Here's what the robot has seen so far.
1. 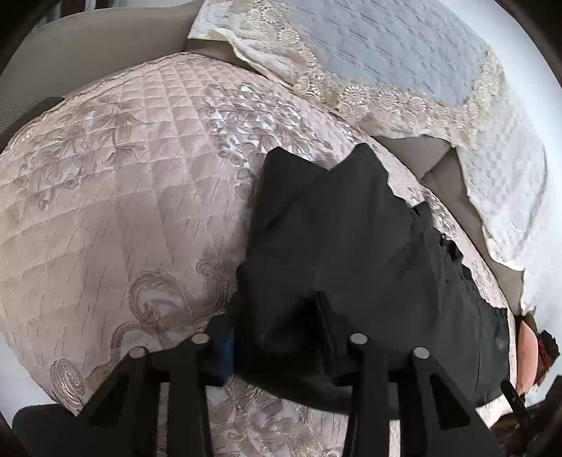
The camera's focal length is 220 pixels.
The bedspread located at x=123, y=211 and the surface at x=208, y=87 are 23 cm apart.
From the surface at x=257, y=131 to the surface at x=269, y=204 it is 12 cm.
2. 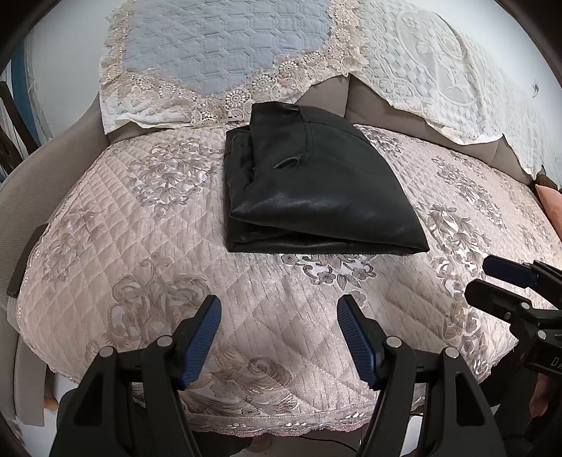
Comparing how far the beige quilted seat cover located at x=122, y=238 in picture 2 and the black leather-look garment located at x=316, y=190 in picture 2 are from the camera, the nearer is the black leather-look garment.
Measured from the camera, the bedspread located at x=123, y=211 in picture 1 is 11 cm away.
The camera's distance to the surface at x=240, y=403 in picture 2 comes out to 13 cm.
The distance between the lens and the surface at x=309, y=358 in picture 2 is 15 cm.
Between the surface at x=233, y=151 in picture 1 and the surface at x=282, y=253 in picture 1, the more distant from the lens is the surface at x=233, y=151 in picture 1.
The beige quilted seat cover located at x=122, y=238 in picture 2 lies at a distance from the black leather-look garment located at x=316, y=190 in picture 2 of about 23 cm.
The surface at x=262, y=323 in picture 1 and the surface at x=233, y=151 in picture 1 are 15 cm apart.
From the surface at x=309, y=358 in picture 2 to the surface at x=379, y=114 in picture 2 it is 61 cm.
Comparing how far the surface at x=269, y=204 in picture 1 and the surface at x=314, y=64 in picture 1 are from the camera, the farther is the surface at x=314, y=64 in picture 1.
